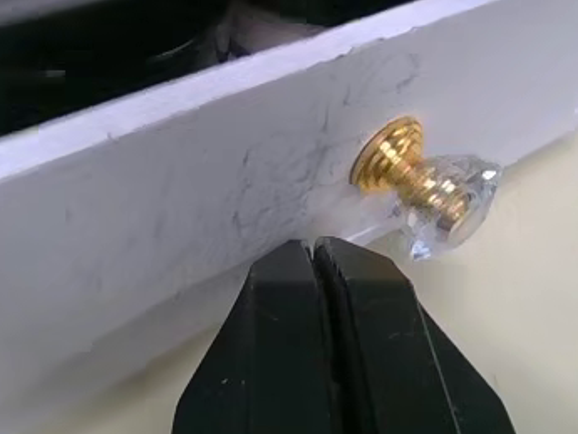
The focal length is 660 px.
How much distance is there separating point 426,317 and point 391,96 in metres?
0.029

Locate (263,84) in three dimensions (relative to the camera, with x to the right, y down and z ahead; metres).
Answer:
(-0.003, -0.014, 0.070)

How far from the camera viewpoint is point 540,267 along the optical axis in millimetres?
137

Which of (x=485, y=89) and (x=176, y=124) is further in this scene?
(x=485, y=89)

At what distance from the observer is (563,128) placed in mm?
143

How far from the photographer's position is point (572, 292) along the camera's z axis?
13.4 centimetres

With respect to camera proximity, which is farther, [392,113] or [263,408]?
[392,113]

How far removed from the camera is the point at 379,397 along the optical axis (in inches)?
2.45

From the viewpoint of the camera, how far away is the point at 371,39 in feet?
0.252

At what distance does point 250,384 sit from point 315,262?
0.030 meters

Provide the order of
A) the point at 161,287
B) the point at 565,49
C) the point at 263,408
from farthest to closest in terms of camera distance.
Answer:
the point at 565,49 → the point at 161,287 → the point at 263,408

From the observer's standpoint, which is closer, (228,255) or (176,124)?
(176,124)

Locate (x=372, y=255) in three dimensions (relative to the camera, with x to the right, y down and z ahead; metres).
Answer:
(0.011, 0.005, 0.090)

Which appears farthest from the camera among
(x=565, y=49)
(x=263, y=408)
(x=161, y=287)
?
(x=565, y=49)

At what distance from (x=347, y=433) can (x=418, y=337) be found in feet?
0.045

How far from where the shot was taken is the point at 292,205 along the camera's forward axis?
0.091 meters

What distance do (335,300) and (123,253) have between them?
26 mm

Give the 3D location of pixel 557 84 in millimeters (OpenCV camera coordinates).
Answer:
(47, -24, 119)

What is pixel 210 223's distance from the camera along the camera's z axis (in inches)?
3.19

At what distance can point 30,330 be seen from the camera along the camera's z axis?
0.073 m

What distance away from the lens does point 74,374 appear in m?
0.085

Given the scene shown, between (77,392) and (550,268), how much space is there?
9.6 centimetres
